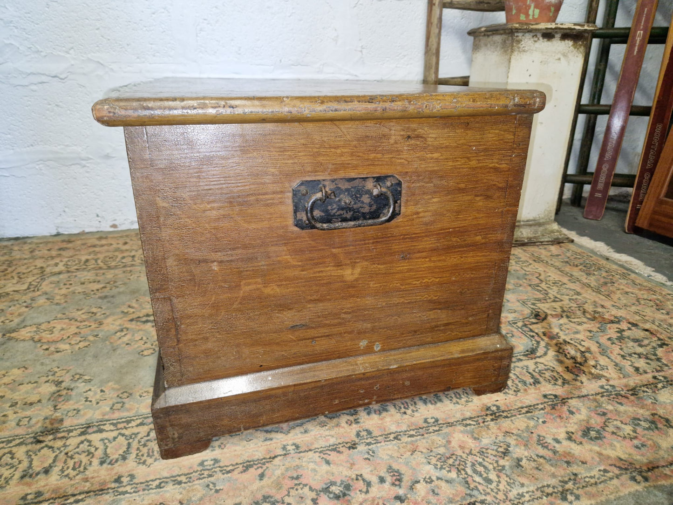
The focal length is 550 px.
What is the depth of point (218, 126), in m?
0.559
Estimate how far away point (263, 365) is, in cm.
67.1
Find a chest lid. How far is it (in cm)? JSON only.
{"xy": [301, 101], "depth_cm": 55.4}
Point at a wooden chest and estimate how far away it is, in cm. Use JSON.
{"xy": [319, 244], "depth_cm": 63.3}
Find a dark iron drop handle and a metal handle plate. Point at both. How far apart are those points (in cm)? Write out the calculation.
Dark iron drop handle: pixel (349, 223), depth ≈ 62.5 cm
Metal handle plate: pixel (346, 202), depth ≈ 61.6 cm
Difference across the image ≈ 2.4 cm
Depth difference = 62.5 - 61.6 = 0.9 cm
Total distance = √(difference across the image² + depth difference²) = √(2.4² + 0.9²) = 2.6 cm
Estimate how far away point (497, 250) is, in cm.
70.2
